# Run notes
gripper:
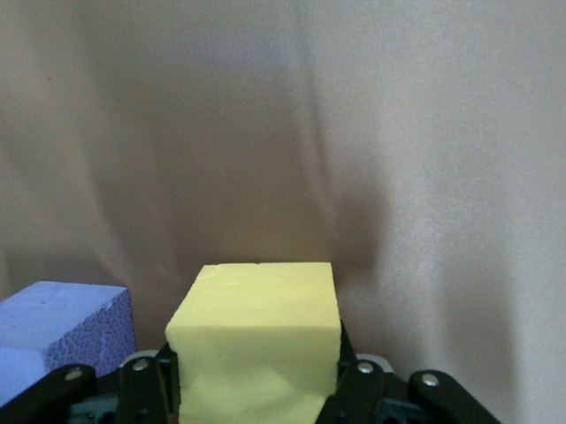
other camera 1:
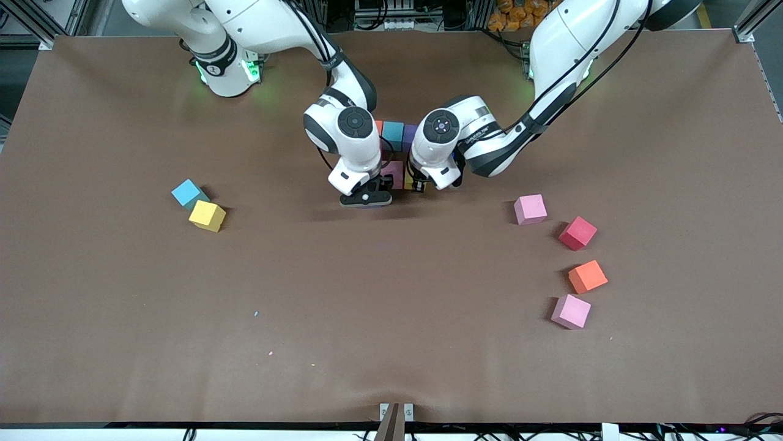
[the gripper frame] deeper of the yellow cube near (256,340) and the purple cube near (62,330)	the purple cube
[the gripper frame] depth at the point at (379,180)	155 mm
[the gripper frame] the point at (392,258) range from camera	163 mm
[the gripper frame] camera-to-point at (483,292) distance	159 mm
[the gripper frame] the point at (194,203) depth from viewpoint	174 mm
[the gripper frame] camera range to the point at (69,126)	174 mm
